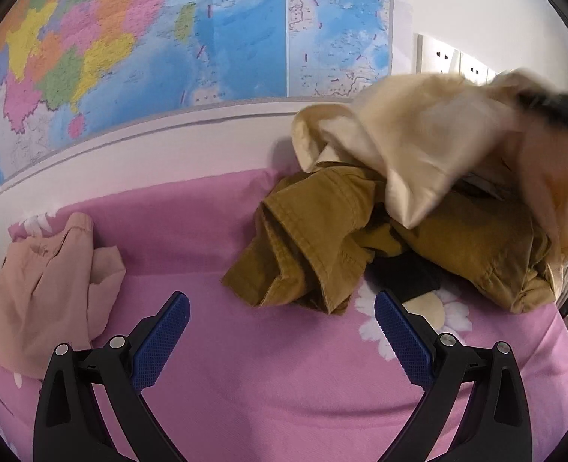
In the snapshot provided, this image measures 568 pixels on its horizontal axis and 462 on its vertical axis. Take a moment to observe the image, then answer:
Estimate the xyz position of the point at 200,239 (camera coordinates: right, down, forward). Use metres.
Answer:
(-0.111, 0.011, 0.295)

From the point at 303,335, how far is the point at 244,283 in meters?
0.074

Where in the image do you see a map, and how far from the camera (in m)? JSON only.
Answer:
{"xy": [169, 53], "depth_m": 0.191}

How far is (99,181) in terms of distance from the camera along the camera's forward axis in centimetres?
26.1

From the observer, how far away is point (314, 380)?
16.3 cm

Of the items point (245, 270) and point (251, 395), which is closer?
point (251, 395)

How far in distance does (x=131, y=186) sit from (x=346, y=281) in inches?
12.35

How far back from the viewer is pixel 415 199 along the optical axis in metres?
0.160

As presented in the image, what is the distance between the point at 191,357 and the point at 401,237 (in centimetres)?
22.8

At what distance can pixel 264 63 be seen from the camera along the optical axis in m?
0.202

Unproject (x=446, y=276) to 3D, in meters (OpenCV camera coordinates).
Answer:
(0.204, 0.058, 0.234)

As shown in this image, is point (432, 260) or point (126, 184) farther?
point (126, 184)

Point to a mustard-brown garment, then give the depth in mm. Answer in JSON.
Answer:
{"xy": [319, 241], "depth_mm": 162}

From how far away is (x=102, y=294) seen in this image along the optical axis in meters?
0.166

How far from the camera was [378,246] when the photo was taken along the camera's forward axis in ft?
0.690

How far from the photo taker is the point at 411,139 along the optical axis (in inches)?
6.42

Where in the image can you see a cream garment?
(424, 136)

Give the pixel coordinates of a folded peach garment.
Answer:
(45, 286)

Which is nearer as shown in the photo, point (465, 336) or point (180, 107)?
point (465, 336)

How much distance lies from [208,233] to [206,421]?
0.228 meters

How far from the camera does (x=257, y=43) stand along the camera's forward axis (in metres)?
0.185

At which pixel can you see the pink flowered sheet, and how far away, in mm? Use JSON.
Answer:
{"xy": [282, 379], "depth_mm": 164}
